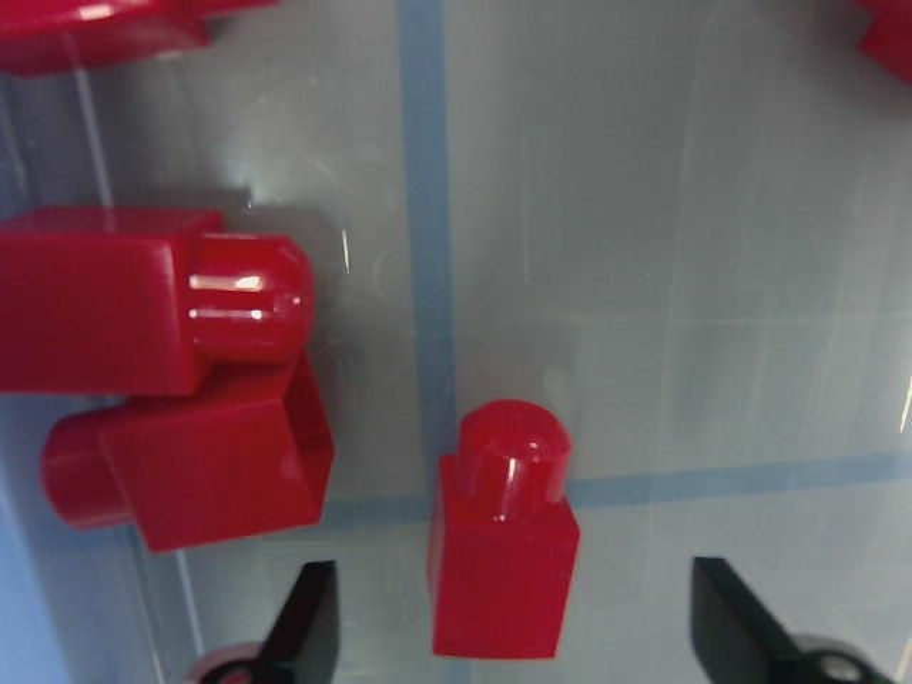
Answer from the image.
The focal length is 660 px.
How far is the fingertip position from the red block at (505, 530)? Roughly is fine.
2 cm
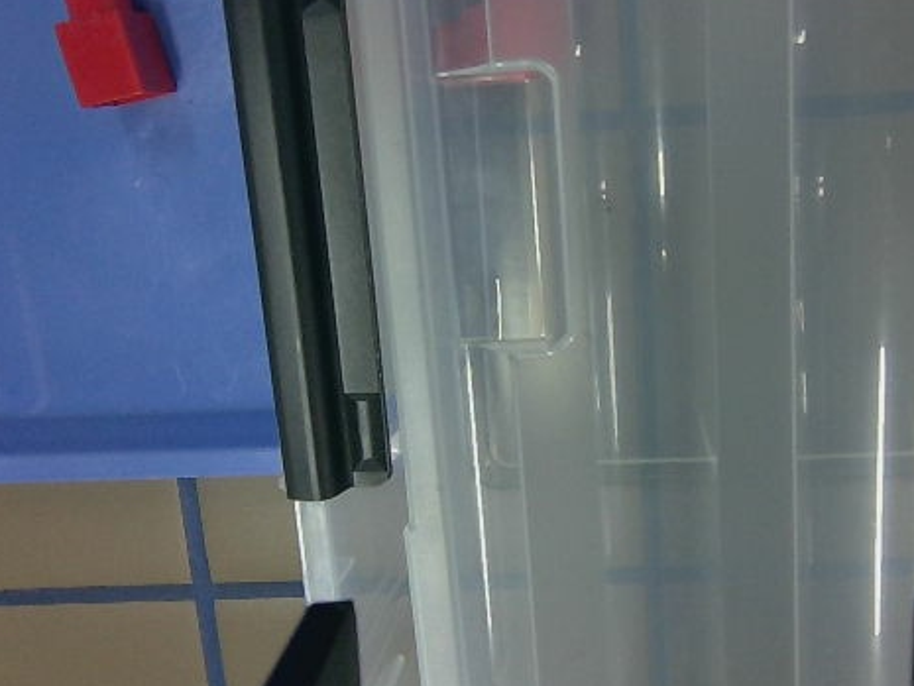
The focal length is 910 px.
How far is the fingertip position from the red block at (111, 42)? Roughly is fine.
36 cm
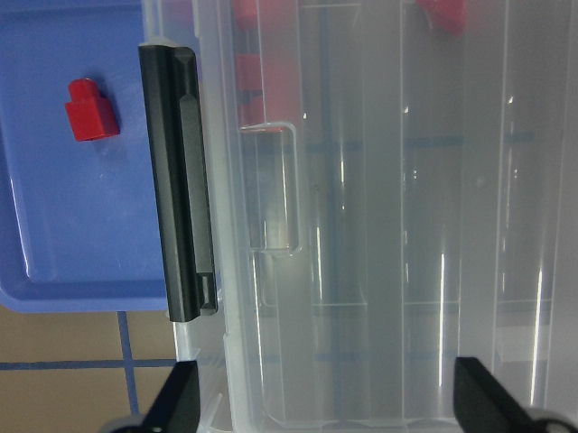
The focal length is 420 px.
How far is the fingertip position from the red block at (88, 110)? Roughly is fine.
36 cm
